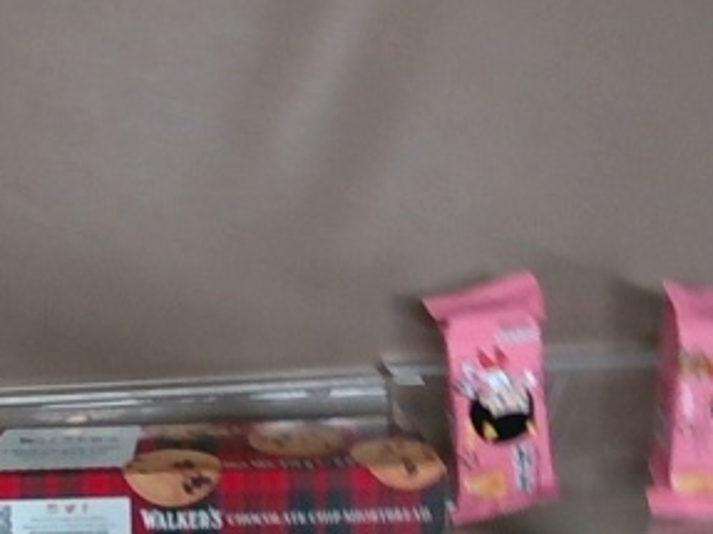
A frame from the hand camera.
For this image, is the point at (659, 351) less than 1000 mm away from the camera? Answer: yes
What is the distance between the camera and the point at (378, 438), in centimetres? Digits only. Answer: 51.0
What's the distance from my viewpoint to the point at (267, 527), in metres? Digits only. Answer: 0.444
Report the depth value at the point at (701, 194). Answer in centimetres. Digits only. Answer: 58.6
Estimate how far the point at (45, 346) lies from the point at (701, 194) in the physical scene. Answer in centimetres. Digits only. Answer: 38.8
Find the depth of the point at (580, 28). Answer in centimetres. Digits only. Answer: 56.7
